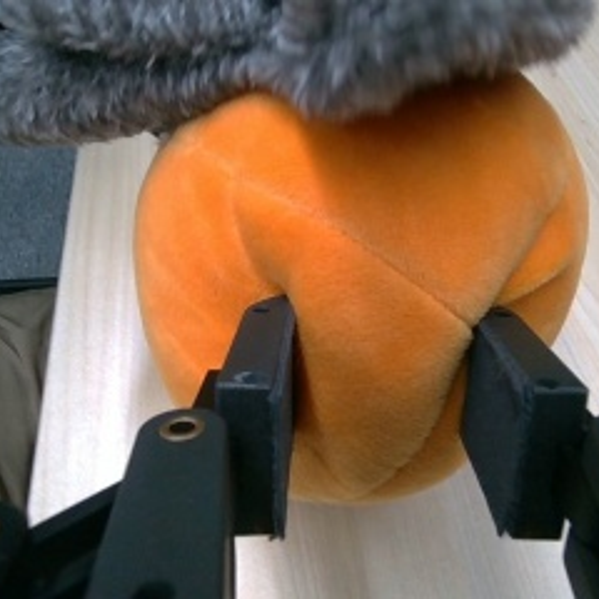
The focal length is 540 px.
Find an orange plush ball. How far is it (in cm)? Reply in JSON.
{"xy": [400, 218], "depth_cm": 8.5}
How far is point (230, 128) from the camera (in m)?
0.092
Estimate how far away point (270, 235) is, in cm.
9.1
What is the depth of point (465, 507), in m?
0.186
